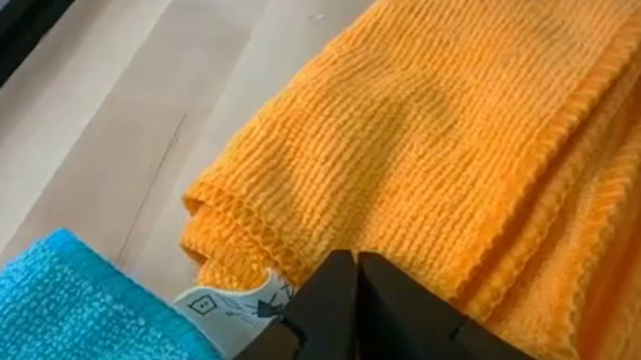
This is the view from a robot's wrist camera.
[INFO] farther item, the white label at (269, 297) vs the spot at pixel (444, 357): the white label at (269, 297)
[INFO] the spot at pixel (28, 315) observed depth: 12 centimetres
[INFO] the spot at pixel (377, 347) distance to camera: 9 centimetres
